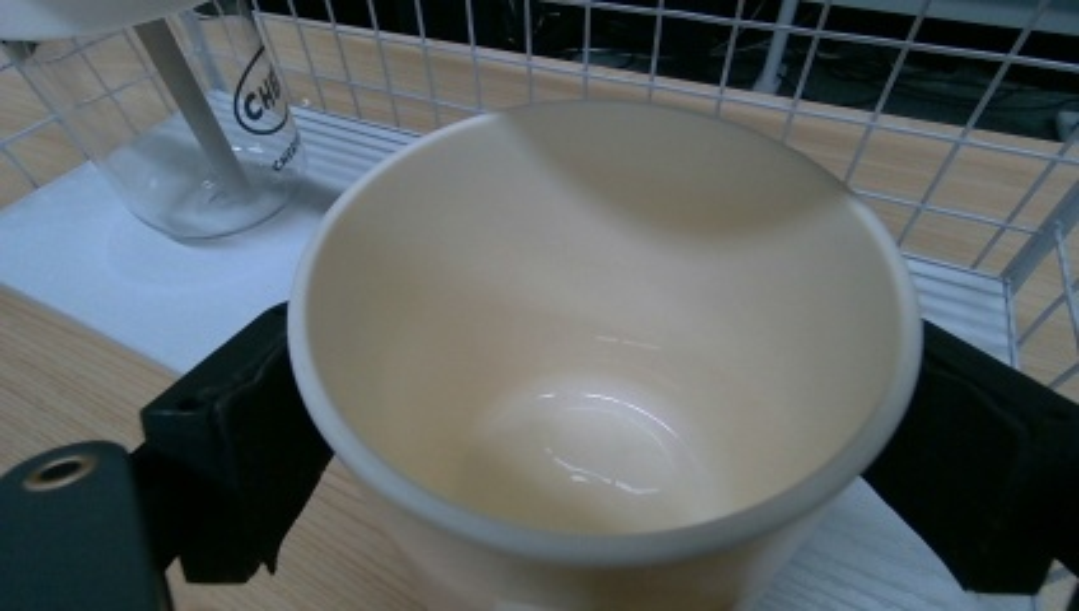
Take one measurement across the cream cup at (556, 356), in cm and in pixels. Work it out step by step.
Actual size: about 7.5 cm
Edge pixels: (291, 356), (919, 356)
Size in pixels = 919 - 291 = 628 px
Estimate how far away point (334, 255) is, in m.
0.081
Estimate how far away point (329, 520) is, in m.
0.161
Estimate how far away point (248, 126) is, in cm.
19.6
